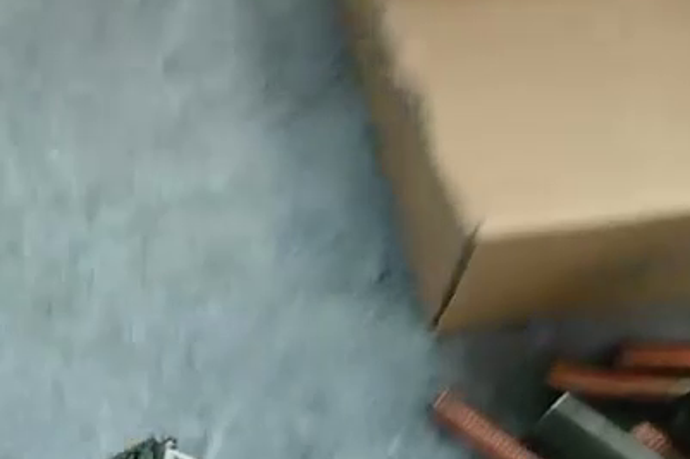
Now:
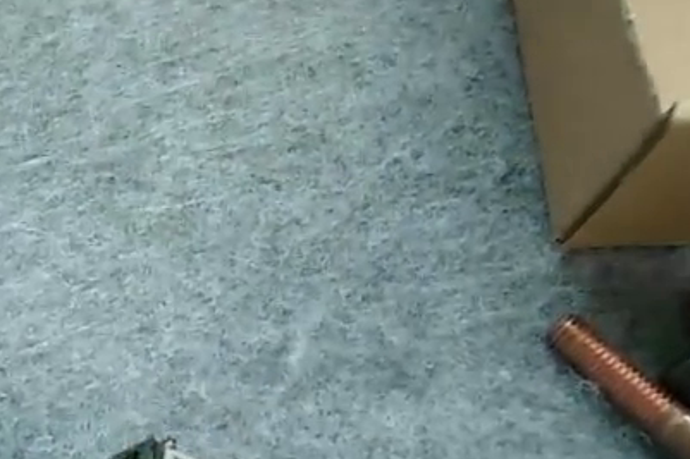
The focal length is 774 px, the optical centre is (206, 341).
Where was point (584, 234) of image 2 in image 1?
[447, 321]
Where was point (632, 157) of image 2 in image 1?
[461, 261]
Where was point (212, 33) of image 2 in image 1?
[129, 179]
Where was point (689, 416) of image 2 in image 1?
out of view
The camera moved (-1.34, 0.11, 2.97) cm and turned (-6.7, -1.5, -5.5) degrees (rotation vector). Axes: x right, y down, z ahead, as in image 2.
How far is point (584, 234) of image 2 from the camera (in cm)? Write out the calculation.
Same point in image 1: (447, 321)
Lens distortion: small
With the camera's turn undone = (447, 321) rotated by (6.7, 1.5, 5.5) degrees = (477, 254)
Shift in x = 477 − 584 = -107 px
Pixels from centre = 477 − 206 = 271 px
Depth = (focal length × move right − pixels from centre × move ahead) ÷ shift = (774 × (-1.34) − 271 × 2.97) ÷ (-107) = (-1037.16 − 804.87) ÷ (-107) = -1842.03 ÷ (-107) = 17.2 cm
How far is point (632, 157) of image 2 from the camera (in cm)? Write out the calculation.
Same point in image 1: (461, 261)
Lens distortion: small
With the camera's turn undone = (461, 261) rotated by (6.7, 1.5, 5.5) degrees = (499, 194)
Shift in x = 499 − 632 = -133 px
Pixels from centre = 499 − 206 = 293 px
Depth = (focal length × move right − pixels from centre × move ahead) ÷ shift = (774 × (-1.34) − 293 × 2.97) ÷ (-133) = (-1037.16 − 870.21) ÷ (-133) = -1907.37 ÷ (-133) = 14.3 cm
